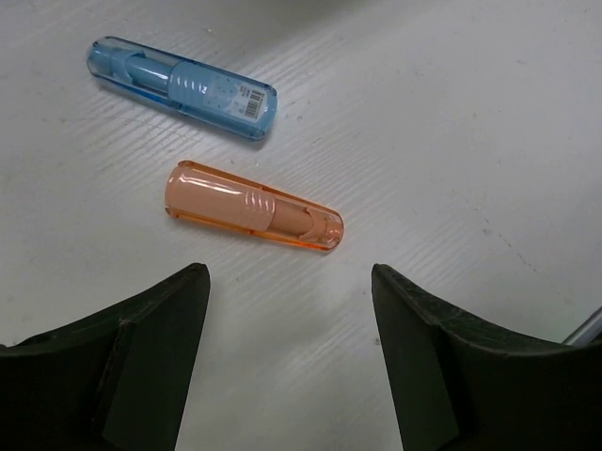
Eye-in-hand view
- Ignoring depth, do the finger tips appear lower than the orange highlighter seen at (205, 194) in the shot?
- Yes.
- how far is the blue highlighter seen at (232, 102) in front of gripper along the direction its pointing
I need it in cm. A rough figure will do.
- 7 centimetres.
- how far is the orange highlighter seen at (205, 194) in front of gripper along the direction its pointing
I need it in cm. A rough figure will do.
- 3 centimetres.
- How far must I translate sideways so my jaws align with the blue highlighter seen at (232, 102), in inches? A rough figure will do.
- 1 inch to the left.
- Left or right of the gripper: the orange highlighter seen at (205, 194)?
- Left.
